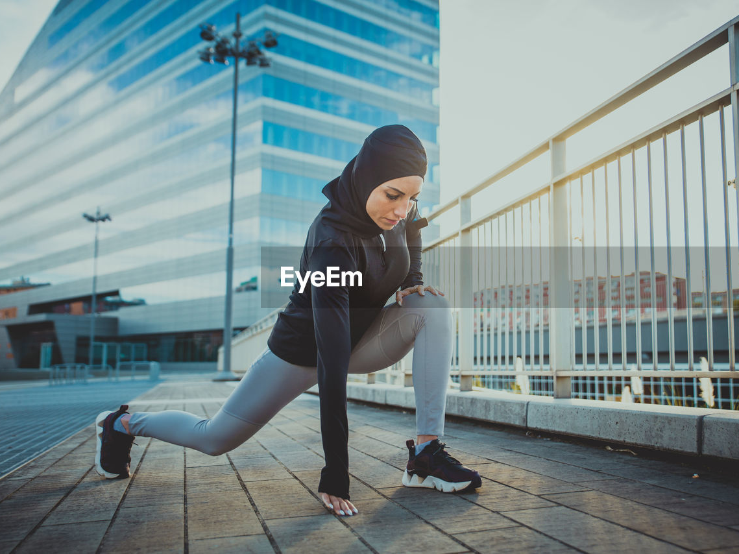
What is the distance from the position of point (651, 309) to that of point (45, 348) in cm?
4144

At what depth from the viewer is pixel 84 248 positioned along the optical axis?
53227 mm

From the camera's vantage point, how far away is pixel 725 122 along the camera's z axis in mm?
2509

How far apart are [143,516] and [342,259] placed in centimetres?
115

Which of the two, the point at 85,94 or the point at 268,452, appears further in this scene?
the point at 85,94

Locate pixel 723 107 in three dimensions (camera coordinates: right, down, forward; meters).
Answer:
(1.58, -0.76, 2.51)

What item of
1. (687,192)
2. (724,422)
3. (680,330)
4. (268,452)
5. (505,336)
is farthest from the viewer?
(680,330)

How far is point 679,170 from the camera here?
2769 millimetres

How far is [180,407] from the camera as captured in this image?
704 cm

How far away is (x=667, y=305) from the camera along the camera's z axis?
9.13 feet

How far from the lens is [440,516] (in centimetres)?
189

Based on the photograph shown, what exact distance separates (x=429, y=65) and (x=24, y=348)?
45865 millimetres

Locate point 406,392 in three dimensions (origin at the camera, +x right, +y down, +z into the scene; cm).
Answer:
(36, 112, 551)

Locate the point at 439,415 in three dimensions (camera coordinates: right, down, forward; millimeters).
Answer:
(300, 591, 2436)

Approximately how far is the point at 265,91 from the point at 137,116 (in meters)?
15.6

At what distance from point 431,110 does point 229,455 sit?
155ft

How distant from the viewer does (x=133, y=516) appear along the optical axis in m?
2.03

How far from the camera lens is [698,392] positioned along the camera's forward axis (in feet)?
22.9

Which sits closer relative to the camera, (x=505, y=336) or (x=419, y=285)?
(x=419, y=285)

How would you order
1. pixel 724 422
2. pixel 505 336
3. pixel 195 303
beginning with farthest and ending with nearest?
pixel 195 303, pixel 505 336, pixel 724 422

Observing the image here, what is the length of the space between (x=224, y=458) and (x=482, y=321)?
234 centimetres

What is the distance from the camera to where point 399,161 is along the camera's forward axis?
7.32 feet
